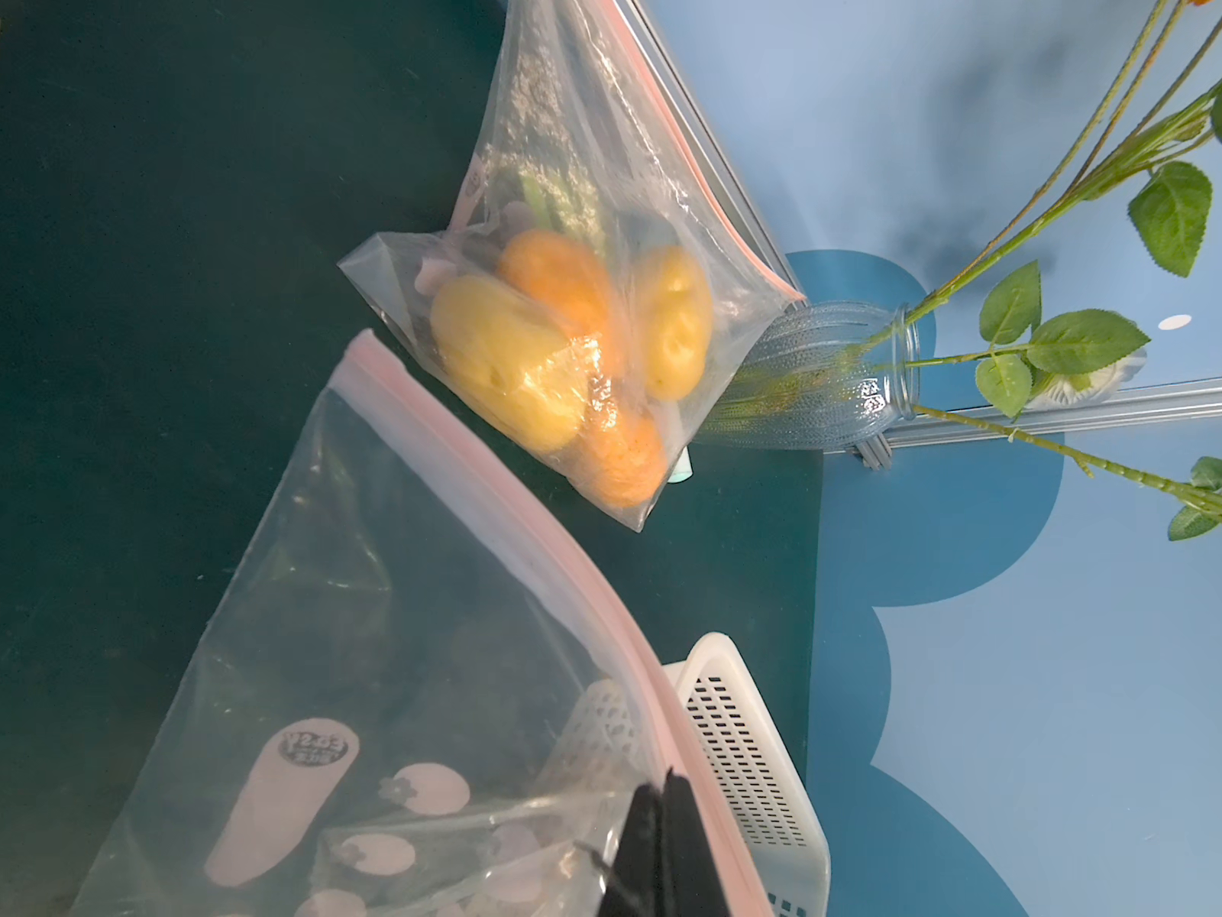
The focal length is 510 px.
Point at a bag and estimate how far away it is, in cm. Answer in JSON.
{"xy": [587, 303], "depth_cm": 26.2}
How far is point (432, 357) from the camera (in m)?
0.224
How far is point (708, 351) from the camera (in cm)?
32.7
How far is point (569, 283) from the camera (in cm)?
25.5
